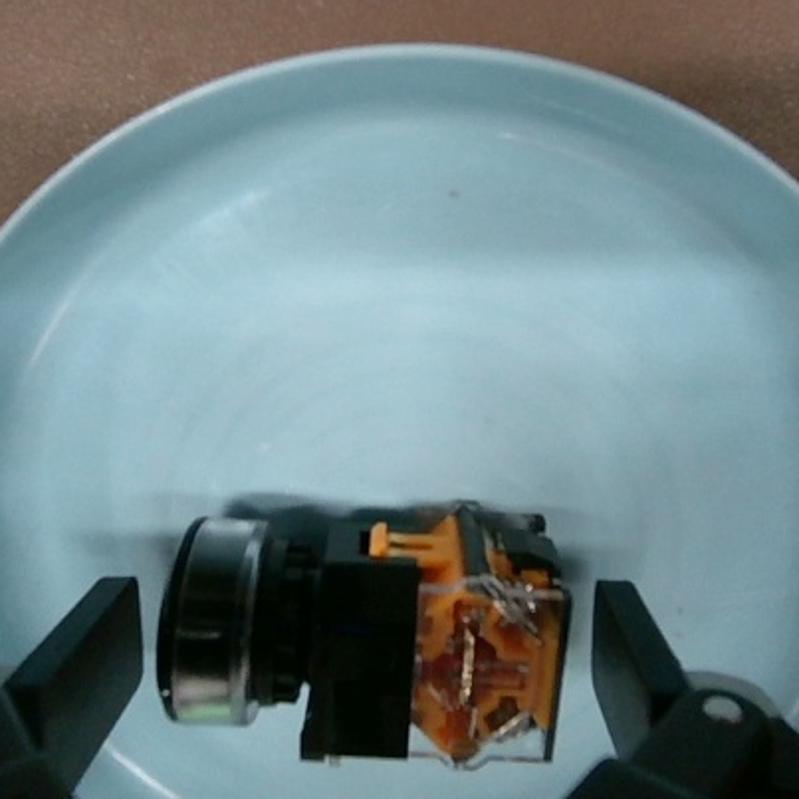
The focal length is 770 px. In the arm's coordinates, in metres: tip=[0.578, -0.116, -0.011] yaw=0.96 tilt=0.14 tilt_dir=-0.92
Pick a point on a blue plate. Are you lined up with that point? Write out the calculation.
Blue plate: pixel (431, 242)
Where the gripper would land: (366, 621)
Gap right in the image ≈ 0.015 m
Gap up in the image ≈ 0.081 m
Image right, in the arm's axes = (cos(yaw), sin(yaw)) = (cos(0.96), sin(0.96)) = (0.574, 0.819)
Image up, in the arm's axes = (-sin(yaw), cos(yaw)) = (-0.819, 0.574)
Move = gap right * image right + gap up * image up = 0.015 * (0.574, 0.819) + 0.081 * (-0.819, 0.574) = (-0.058, 0.059) m
Target = tip + move = (0.578, -0.116) + (-0.058, 0.059) = (0.520, -0.057) m
Length of the move = sqrt((-0.058)^2 + 0.059^2) = 0.083 m
Lined up (within 0.02 m)? 0.083 >= 0.02, so no
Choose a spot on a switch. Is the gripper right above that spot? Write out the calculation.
Switch: pixel (369, 639)
Where the gripper would land: (366, 621)
Gap right in the image ≈ 0.005 m
Gap up in the image ≈ 0.018 m (measured in the arm's xy plane; from this camera angle, the point appears below the landing spot)
Image right, in the arm's axes = (cos(yaw), sin(yaw)) = (cos(0.96), sin(0.96)) = (0.574, 0.819)
Image up, in the arm's axes = (-sin(yaw), cos(yaw)) = (-0.819, 0.574)
Move = gap right * image right + gap up * image up = 0.005 * (0.574, 0.819) + 0.018 * (-0.819, 0.574) = (-0.012, 0.014) m
Target = tip + move = (0.578, -0.116) + (-0.012, 0.014) = (0.566, -0.102) m
Length of the move = sqrt((-0.012)^2 + 0.014^2) = 0.018 m
Lined up (within 0.02 m)? 0.018 < 0.02, so yes
